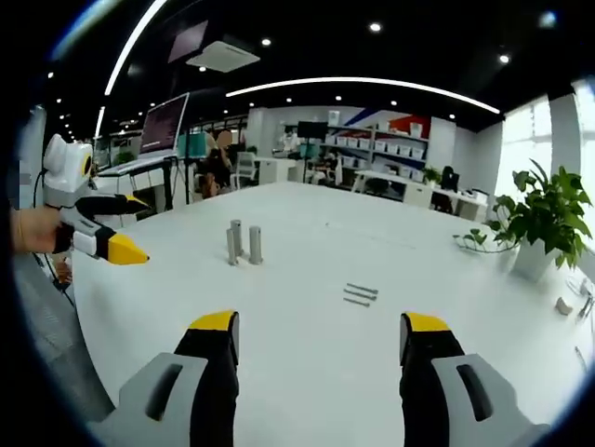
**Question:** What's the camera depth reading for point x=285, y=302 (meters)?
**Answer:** Approximately 0.25 m

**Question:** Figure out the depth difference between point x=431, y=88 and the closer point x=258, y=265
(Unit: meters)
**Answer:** Approximately 2.24 m

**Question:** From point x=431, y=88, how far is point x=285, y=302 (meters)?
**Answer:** Approximately 4.38 m

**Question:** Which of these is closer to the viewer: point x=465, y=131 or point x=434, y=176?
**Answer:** Point x=434, y=176

